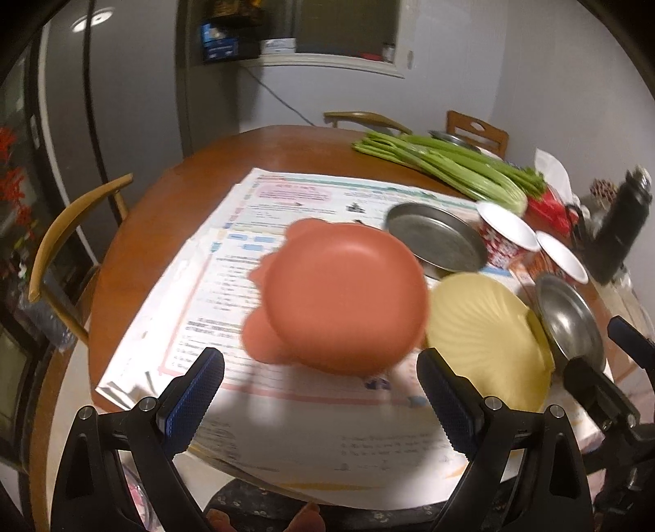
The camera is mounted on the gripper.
camera to the pink bear-shaped plate seen at (340, 299) distance pls
No need to be exact. Say it as you would aloud.
Answer:
two hundred thirteen millimetres
More than 500 millimetres between the camera and the spot at pixel (226, 185)?
Answer:
no
Please tell me the depth of the spot at pixel (186, 258) as seen from the camera. No need to be exact. Say it as you would aloud.
Answer:
two hundred thirty-eight millimetres
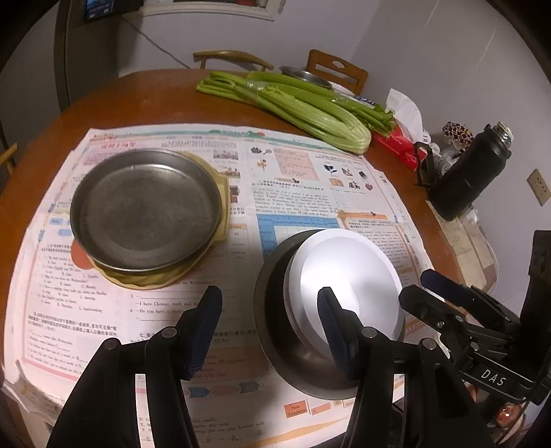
camera to the big newspaper seen at (293, 179) distance pls
No need to be exact. Say it as you would aloud.
Answer:
two hundred eighty-four millimetres
More than 260 millimetres between the camera and the worn metal plate seen at (145, 207)?
Answer:
no
Please tell me the depth of the dark metal bowl seen at (276, 310) as seen from the camera. No need to be exact. Say it as you would aloud.
Answer:
one hundred thirty-six millimetres
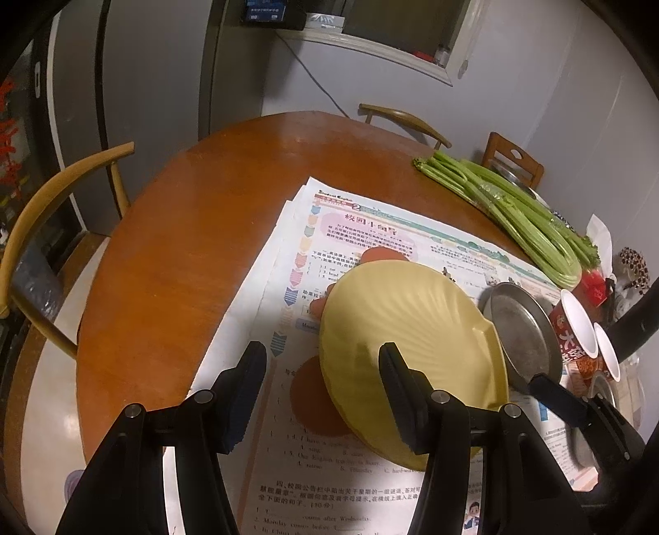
camera to the yellow plate seen at (404, 312) distance pls
No need to be exact. Say it as you would aloud.
Answer:
one hundred sixty-seven millimetres
More than 590 millimetres between the camera and the spot at pixel (244, 142)?
Answer:
no
Please tell me the depth of the spot at pixel (320, 480) as seen from the camera. No need to be exact. Say it as you would aloud.
Answer:
one hundred thirteen millimetres
